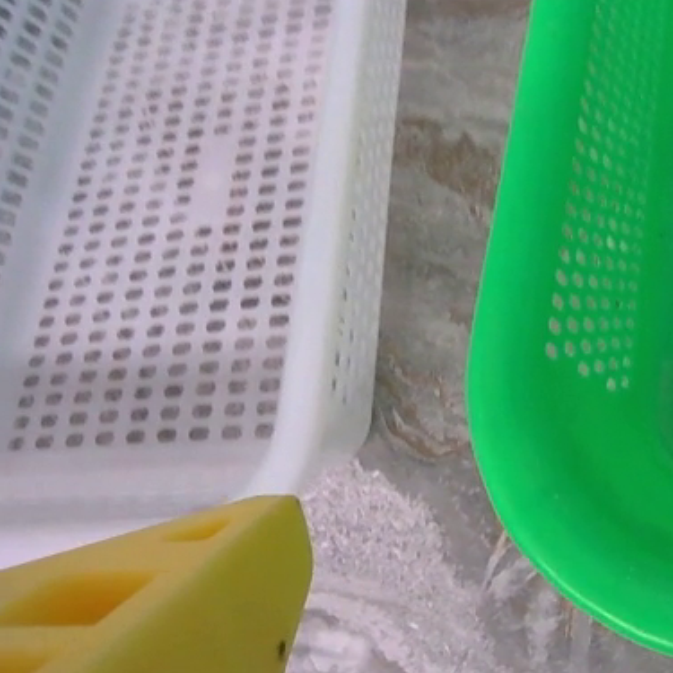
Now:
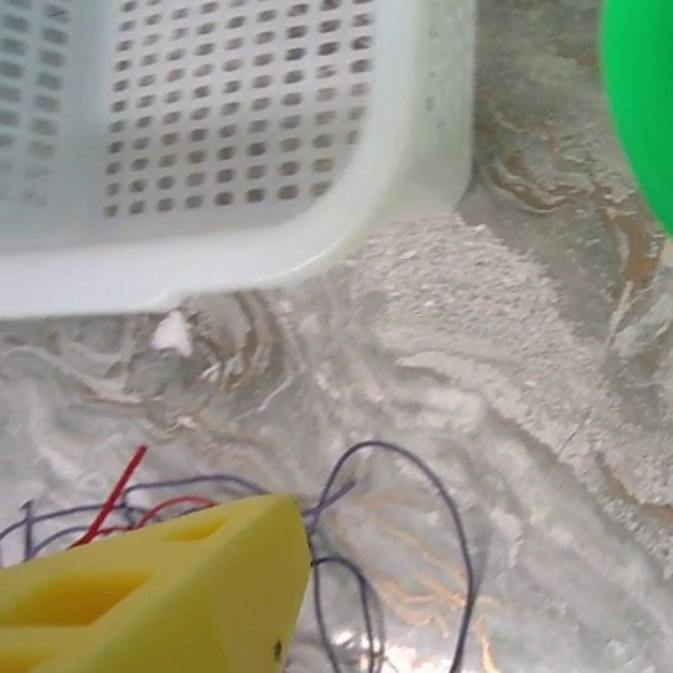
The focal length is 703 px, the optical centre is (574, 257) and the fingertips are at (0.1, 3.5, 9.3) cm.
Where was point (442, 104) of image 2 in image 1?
[348, 377]
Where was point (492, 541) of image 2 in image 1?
out of view
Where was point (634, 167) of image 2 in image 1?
[486, 479]
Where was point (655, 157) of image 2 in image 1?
[503, 471]
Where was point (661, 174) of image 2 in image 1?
[506, 489]
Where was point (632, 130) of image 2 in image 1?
[485, 449]
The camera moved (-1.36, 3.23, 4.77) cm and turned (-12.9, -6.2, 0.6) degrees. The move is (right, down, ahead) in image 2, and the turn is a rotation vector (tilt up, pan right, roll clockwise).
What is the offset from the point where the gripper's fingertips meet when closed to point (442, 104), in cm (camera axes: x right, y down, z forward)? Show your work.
Match in image 1: (348, 377)
Lens distortion: small
Without the rotation = (348, 377) rotated by (12.9, 6.2, -0.6) degrees = (432, 218)
Disparity in y = 218 − 104 = 114 px
Pixels from centre = 218 − 257 = -39 px
Depth = (focal length × move down − pixels from centre × move ahead) ÷ disparity = (703 × 3.23 − (-39) × 4.77) ÷ 114 = (2270.69 − (-186.03)) ÷ 114 = 2456.72 ÷ 114 = 21.6 cm
Right of the camera = (x − centre x) × depth ÷ focal length = (442 − 574) × 21.6 ÷ 703 = -4.1 cm
Down from the camera = (y − centre y) × depth ÷ focal length = (104 − 257) × 21.6 ÷ 703 = -4.7 cm
Offset = (right, down, depth) − fingertips = (-4.1, -4.7, 21.6) − (0.1, 3.5, 9.3) = (-4.2, -8.2, 12.3) cm
Would closing now pinch that exact spot? no
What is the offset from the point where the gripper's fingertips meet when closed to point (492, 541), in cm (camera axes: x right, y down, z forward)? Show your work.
Match in image 1: out of view, so can't triangulate
Estimated depth ≈ 23.3 cm
Right of the camera = (x − centre x) × depth ÷ focal length = (492 − 574) × 23.3 ÷ 703 = -2.7 cm
Down from the camera = (y − centre y) × depth ÷ focal length = (541 − 257) × 23.3 ÷ 703 = 9.4 cm
Offset = (right, down, depth) − fingertips = (-2.7, 9.4, 23.3) − (0.1, 3.5, 9.3) = (-2.8, 5.9, 14.0) cm
Would closing now pinch that exact spot? no
